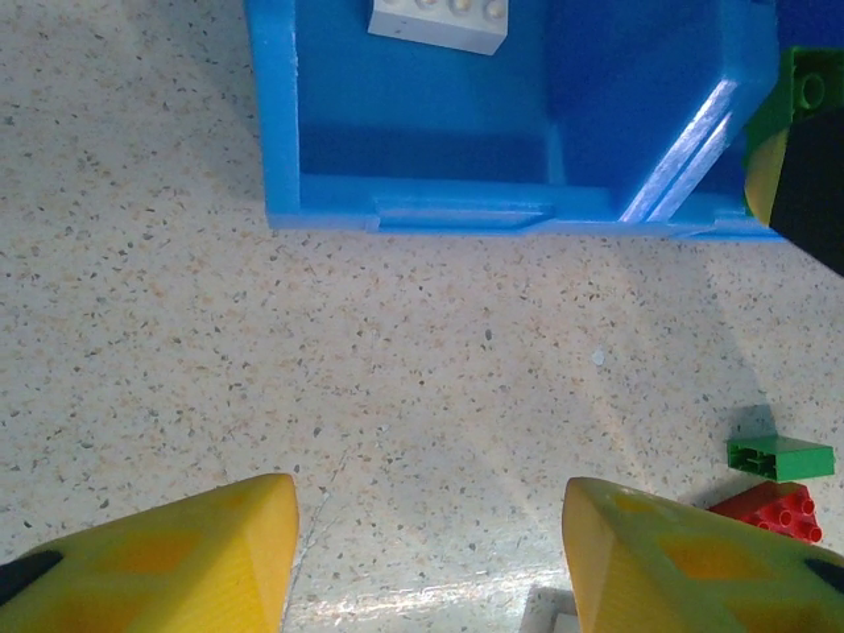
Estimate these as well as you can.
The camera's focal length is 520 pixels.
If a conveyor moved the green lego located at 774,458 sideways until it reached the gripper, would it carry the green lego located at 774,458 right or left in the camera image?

left

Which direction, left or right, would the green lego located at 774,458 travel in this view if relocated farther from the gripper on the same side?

right

